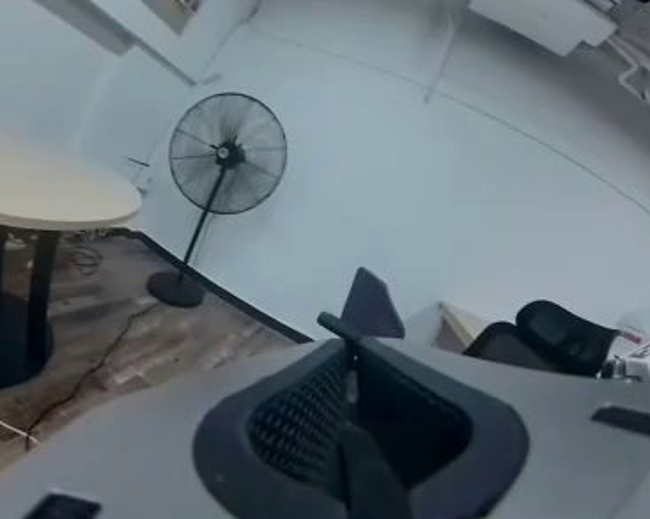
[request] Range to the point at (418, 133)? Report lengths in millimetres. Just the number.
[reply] 1690
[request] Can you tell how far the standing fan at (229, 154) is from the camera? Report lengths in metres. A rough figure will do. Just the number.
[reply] 1.53
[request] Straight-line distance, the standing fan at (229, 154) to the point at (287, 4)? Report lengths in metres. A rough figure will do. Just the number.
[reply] 1.60
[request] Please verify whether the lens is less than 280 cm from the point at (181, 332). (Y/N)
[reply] Y
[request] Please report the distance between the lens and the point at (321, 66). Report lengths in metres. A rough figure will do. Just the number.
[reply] 1.74
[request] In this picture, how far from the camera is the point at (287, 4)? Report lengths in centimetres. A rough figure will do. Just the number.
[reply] 169
